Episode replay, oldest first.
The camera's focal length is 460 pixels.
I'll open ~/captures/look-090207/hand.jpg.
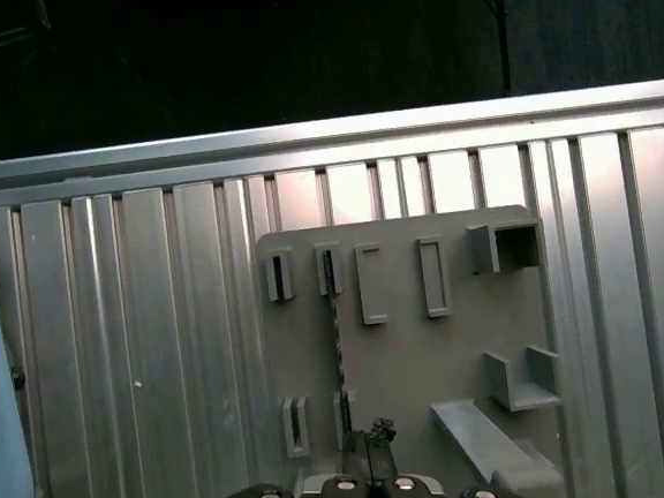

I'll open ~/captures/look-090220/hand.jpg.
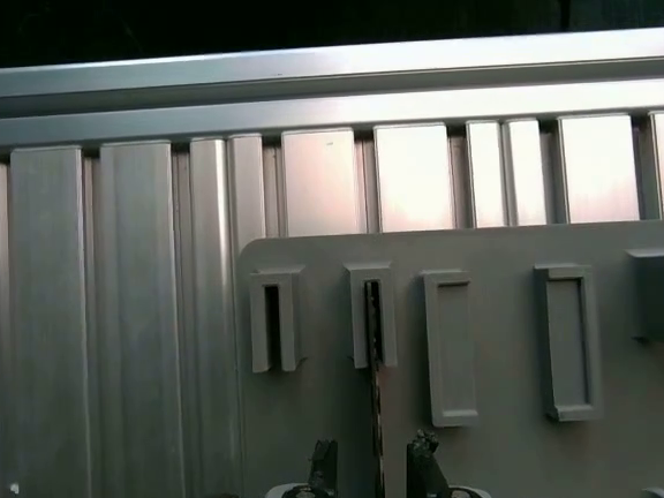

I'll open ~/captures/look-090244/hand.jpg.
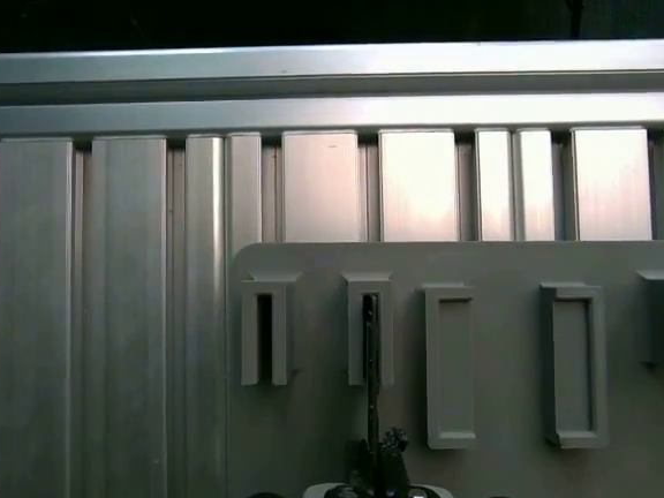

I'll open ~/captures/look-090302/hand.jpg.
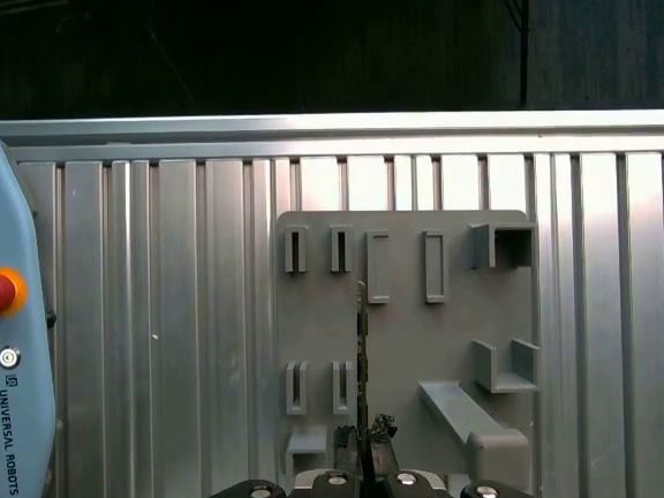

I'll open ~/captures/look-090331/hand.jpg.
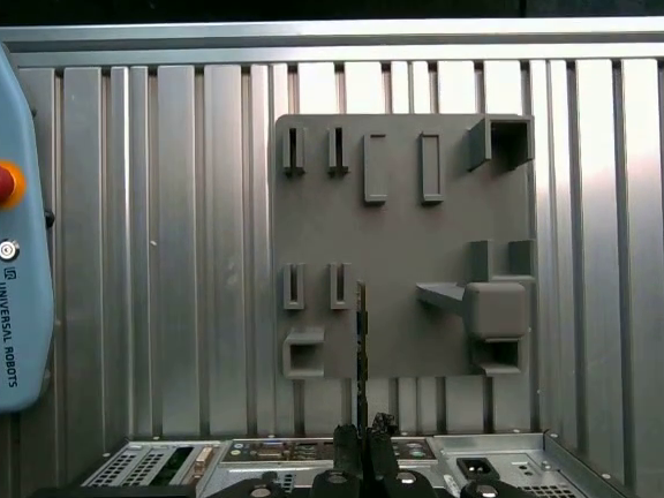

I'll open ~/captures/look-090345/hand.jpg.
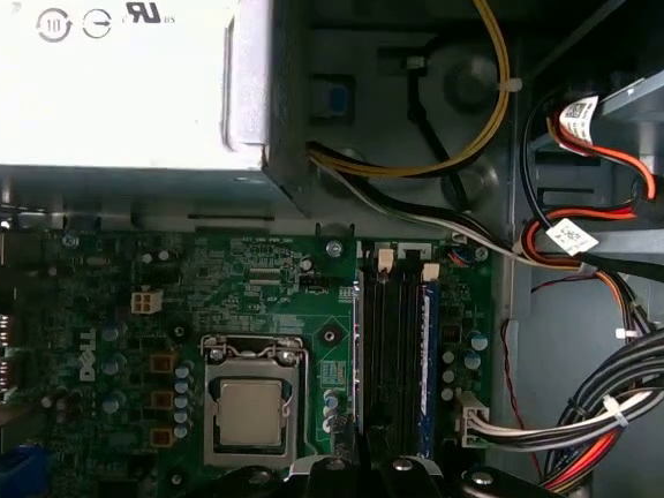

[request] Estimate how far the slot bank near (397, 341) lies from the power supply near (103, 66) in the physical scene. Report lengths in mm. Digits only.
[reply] 170
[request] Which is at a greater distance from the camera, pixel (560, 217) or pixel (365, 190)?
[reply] pixel (365, 190)
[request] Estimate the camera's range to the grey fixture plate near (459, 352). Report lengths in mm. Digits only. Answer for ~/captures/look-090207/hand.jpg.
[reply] 342
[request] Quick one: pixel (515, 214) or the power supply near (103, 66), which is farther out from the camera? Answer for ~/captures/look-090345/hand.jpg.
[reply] pixel (515, 214)
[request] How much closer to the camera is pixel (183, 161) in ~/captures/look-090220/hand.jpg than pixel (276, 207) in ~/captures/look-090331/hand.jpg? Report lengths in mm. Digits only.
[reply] 181
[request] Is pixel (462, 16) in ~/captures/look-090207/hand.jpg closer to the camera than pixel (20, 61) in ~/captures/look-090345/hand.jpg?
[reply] no
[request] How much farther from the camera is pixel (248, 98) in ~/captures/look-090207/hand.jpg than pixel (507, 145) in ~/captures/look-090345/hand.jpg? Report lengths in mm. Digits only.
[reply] 957
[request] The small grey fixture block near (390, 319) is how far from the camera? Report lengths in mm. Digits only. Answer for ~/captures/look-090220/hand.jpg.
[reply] 165
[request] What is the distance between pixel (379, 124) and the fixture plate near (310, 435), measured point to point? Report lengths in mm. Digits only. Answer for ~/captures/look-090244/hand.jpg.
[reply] 126
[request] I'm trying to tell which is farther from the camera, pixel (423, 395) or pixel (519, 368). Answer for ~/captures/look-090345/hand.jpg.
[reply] pixel (519, 368)
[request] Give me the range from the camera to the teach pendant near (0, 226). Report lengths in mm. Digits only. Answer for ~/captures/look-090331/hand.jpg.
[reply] 340
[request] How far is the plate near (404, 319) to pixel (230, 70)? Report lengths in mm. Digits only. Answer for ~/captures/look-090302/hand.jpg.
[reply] 1033
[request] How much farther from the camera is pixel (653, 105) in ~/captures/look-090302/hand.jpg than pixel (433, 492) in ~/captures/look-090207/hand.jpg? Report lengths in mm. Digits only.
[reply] 1105
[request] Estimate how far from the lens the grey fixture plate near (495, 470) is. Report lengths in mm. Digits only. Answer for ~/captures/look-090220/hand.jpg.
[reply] 183
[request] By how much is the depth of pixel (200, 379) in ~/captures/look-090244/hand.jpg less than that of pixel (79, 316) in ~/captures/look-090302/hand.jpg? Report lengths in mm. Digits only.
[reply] 197
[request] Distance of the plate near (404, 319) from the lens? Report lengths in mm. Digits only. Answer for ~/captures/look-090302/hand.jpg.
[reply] 375
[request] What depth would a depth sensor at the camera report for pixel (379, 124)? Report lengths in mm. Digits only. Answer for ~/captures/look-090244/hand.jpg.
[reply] 186
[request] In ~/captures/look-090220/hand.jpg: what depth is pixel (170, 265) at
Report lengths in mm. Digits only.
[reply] 193
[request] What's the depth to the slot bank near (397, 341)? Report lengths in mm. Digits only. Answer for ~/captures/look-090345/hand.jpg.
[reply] 217
